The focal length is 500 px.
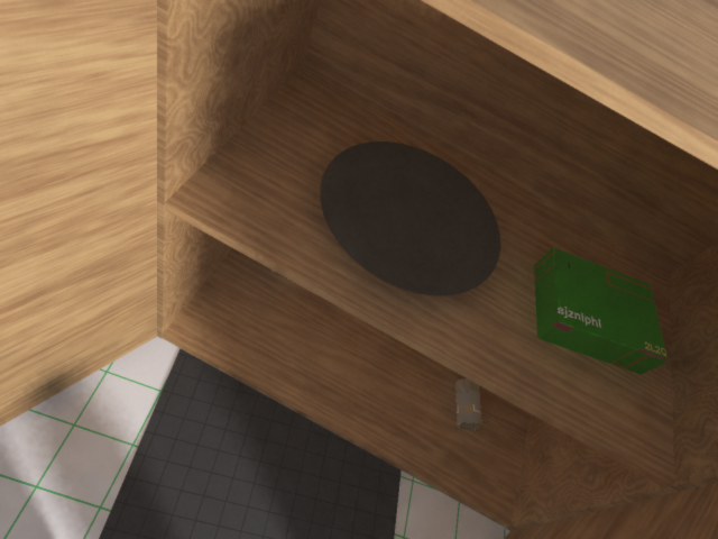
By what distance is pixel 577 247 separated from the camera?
0.455 metres

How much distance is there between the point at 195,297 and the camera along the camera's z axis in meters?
0.533

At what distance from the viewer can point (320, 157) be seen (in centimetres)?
41.1

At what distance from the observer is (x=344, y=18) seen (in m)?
0.422

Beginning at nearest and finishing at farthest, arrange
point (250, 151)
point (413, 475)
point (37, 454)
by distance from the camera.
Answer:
point (250, 151)
point (37, 454)
point (413, 475)

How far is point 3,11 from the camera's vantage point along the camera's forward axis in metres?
0.187

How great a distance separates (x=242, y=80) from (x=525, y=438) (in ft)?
1.563

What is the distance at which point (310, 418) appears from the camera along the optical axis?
0.506 meters

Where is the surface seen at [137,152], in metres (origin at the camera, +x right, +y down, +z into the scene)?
(-0.129, -0.068, 0.291)

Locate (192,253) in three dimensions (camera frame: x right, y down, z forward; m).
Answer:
(-0.151, -0.015, 0.452)

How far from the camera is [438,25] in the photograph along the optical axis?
0.397 metres

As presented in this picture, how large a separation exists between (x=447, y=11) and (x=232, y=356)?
40.8cm

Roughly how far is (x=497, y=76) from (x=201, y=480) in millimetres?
432

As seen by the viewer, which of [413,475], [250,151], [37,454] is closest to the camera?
[250,151]

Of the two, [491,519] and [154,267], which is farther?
[491,519]

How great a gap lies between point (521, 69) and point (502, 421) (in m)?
0.378

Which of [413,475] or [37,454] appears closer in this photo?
[37,454]

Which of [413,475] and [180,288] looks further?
[413,475]

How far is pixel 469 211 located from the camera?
41.8 centimetres

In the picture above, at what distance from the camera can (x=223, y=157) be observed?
377 mm

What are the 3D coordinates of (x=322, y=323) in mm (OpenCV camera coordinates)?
(-41, 62, 565)

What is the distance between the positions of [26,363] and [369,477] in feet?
1.046

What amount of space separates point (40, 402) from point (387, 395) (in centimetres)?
32.8
